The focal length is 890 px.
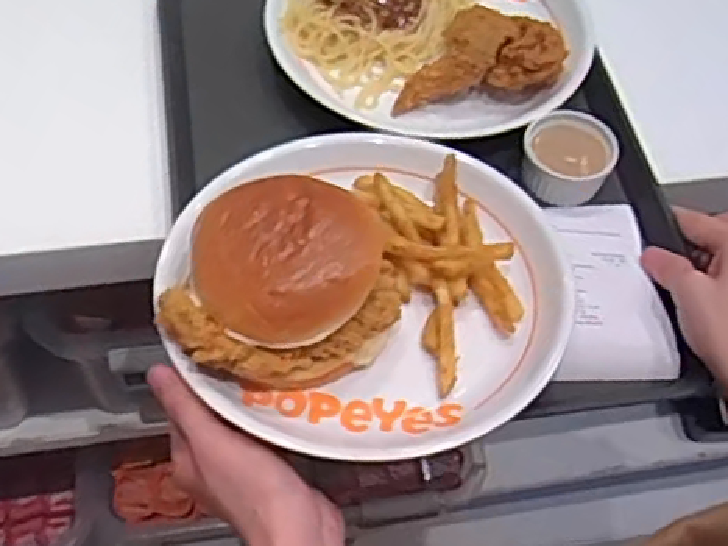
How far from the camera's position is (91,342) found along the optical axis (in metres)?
0.68

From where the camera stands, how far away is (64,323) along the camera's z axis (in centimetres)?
67.8

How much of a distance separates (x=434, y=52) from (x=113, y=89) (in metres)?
1.02

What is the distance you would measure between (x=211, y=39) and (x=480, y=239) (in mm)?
277

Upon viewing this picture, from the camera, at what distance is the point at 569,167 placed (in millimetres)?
622

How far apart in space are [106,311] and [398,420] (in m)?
0.31

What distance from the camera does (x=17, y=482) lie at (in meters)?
0.98

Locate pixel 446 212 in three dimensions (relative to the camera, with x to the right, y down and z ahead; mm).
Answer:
(47, -34, 511)

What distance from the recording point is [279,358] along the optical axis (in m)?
0.44

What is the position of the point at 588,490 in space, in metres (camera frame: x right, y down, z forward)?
(0.328, 0.318, 1.297)

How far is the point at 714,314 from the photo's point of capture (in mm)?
483

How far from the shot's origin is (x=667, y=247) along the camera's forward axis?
549 mm

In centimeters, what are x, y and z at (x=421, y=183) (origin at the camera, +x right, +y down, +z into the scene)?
(3.6, -5.5, 55.5)

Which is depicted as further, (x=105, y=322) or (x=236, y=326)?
(x=105, y=322)

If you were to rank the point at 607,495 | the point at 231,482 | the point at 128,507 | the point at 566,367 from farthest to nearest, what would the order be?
the point at 607,495 → the point at 128,507 → the point at 566,367 → the point at 231,482

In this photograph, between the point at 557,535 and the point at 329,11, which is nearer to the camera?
the point at 329,11

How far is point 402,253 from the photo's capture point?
0.50 metres

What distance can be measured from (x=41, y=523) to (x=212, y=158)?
535 millimetres

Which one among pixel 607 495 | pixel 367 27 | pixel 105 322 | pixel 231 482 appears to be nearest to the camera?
pixel 231 482

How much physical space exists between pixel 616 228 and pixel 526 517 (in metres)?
0.83

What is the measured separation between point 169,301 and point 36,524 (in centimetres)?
63.9

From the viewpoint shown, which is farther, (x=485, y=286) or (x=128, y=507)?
(x=128, y=507)

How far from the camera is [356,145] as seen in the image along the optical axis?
556 millimetres
